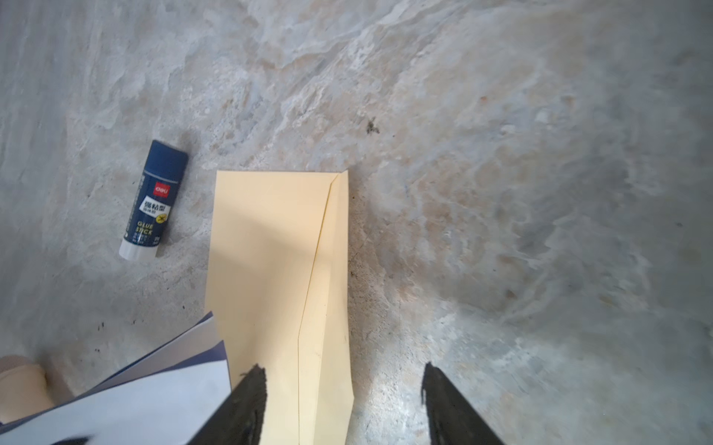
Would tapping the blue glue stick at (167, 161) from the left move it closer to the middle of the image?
yes
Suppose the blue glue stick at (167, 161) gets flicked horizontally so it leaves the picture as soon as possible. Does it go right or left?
left
